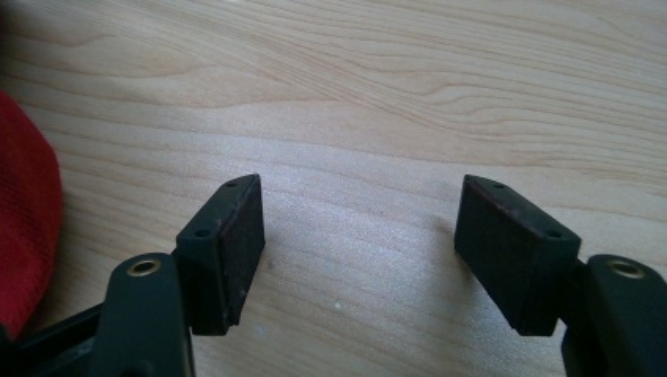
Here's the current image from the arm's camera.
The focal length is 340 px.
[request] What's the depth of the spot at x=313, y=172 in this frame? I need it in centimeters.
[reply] Roughly 12.3 centimetres.
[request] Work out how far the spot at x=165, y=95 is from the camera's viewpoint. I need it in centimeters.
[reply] Roughly 14.0 centimetres.
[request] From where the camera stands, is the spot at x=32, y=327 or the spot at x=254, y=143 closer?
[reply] The spot at x=32, y=327.
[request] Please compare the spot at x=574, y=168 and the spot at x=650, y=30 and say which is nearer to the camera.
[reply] The spot at x=574, y=168.
